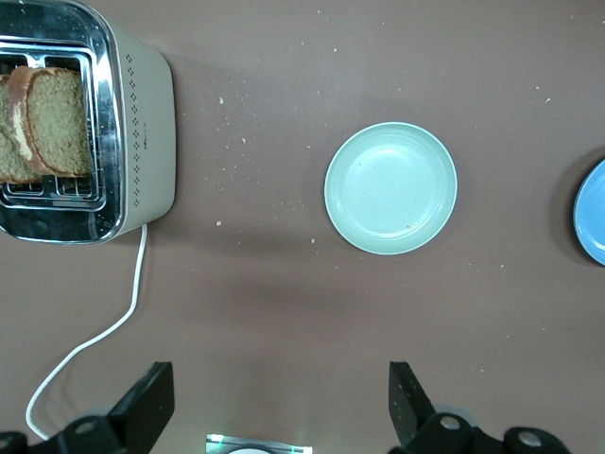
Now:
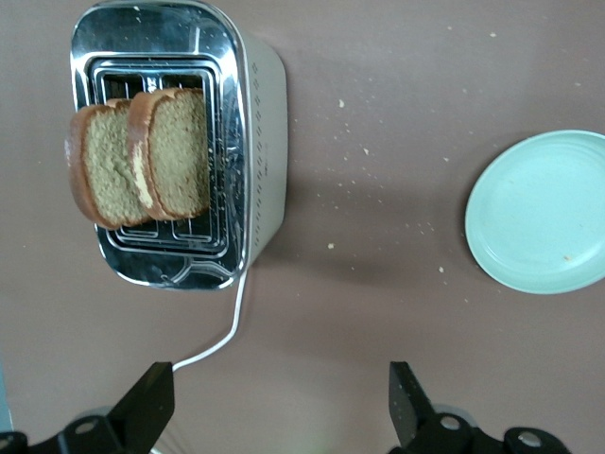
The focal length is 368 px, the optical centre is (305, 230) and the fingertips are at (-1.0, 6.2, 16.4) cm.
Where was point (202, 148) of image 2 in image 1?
[85, 120]
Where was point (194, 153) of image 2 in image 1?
[76, 124]
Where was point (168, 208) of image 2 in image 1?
[48, 162]
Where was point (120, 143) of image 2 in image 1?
[6, 110]
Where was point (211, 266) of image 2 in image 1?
[91, 219]
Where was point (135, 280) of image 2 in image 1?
[22, 236]
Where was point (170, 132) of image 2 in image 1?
[50, 101]
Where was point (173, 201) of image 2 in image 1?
[53, 157]
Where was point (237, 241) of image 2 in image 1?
[115, 197]
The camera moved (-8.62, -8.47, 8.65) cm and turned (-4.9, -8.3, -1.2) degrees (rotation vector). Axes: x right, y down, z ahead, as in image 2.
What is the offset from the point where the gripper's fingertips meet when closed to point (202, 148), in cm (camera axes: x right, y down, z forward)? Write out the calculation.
In image 1: (85, 120)
Lens distortion: small
Without the rotation = (85, 120) rotated by (4.9, 8.3, 1.2) degrees = (149, 90)
Parallax in y = 90 − 148 = -58 px
Pixels from centre = 90 − 230 = -140 px
Depth = (focal length × move down − pixels from centre × move ahead) / parallax = (368 × (-8.47) − (-140) × 8.65) / (-58) = (-3116.96 − (-1211)) / (-58) = -1905.96 / (-58) = 32.9 cm
Right of the camera ≈ -9.2 cm
Down from the camera ≈ -7.5 cm
From the fingertips = (right, down, depth) − fingertips = (-9.2, -7.5, 32.9) − (-1.0, 6.2, 16.4) = (-8.2, -13.7, 16.5) cm
Would the fingertips close on that exact spot? no
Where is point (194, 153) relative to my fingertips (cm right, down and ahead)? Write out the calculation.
In image 1: (76, 124)
Lens distortion: small
Without the rotation = (76, 124) rotated by (4.9, 8.3, 1.2) degrees = (142, 94)
Parallax in y = 94 − 153 = -59 px
Pixels from centre = 94 − 230 = -136 px
Depth = (focal length × move down − pixels from centre × move ahead) / parallax = (368 × (-8.47) − (-136) × 8.65) / (-59) = (-3116.96 − (-1176.4)) / (-59) = -1940.56 / (-59) = 32.9 cm
Right of the camera = (x − centre x) × depth / focal length = (194 − 305) × 32.9 / 368 = -9.9 cm
Down from the camera = (y − centre y) × depth / focal length = (153 − 230) × 32.9 / 368 = -6.9 cm
From the fingertips = (right, down, depth) − fingertips = (-9.9, -6.9, 32.9) − (-1.0, 6.2, 16.4) = (-8.9, -13.1, 16.5) cm
Would the fingertips close on that exact spot? no
